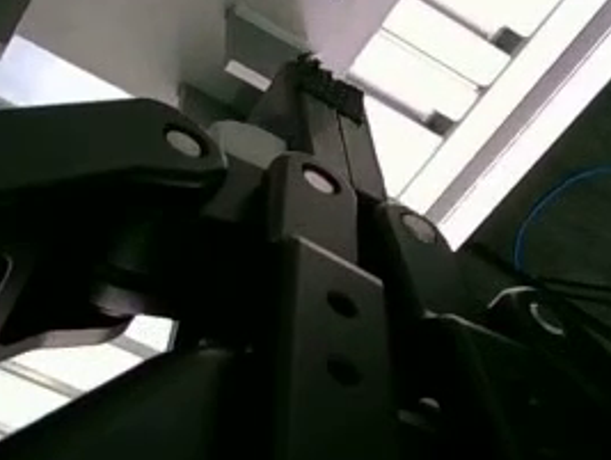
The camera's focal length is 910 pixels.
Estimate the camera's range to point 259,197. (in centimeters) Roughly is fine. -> 13 centimeters
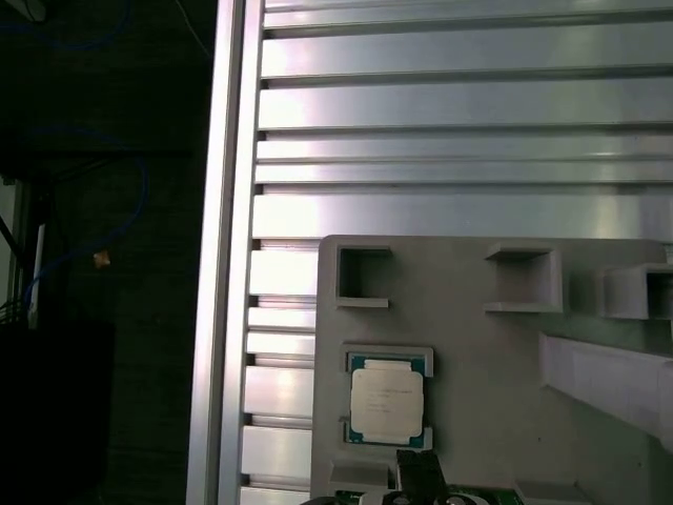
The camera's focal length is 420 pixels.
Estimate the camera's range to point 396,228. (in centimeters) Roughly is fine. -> 28 centimeters
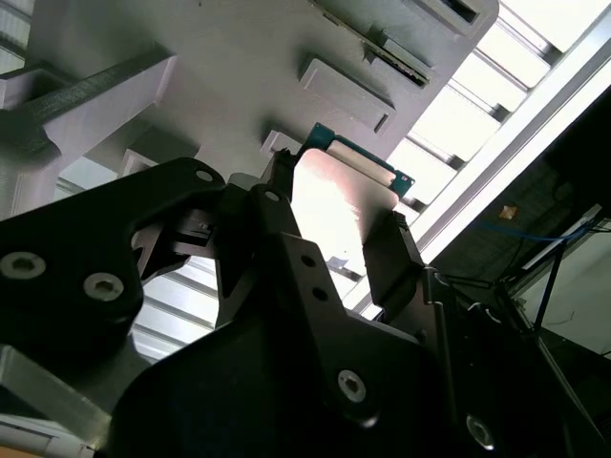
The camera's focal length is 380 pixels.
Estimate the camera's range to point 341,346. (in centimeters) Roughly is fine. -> 7 centimeters
